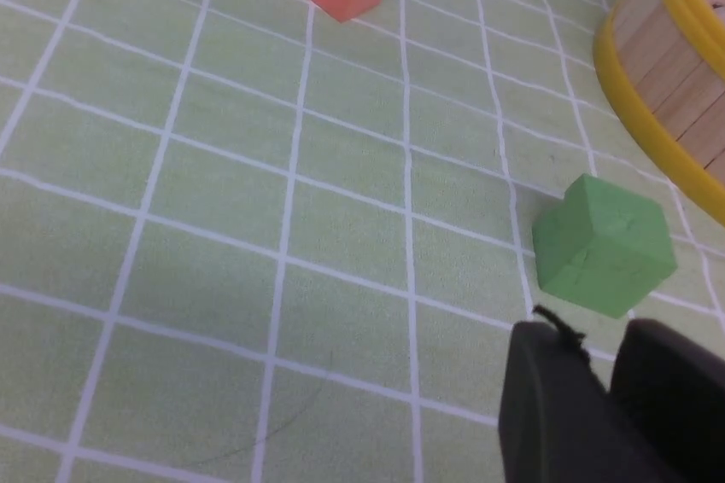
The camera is 19.0cm above the tabletop.
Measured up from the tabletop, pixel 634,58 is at 2.4cm.
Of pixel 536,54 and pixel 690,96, pixel 690,96 is higher.
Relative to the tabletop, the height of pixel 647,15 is 4.1cm.
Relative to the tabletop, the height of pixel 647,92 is 2.0cm.
